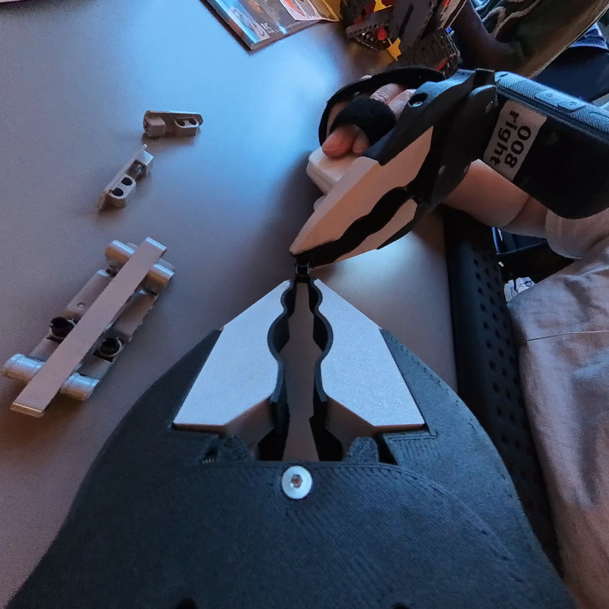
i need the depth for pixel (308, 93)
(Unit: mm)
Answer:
About 256 millimetres.
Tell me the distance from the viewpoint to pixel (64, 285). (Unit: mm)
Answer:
About 104 millimetres.
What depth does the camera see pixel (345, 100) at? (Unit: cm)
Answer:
About 18.0 centimetres.
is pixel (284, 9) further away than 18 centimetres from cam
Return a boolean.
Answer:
True
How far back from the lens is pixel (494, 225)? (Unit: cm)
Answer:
About 35.4 centimetres.
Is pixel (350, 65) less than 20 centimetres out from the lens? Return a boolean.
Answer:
False
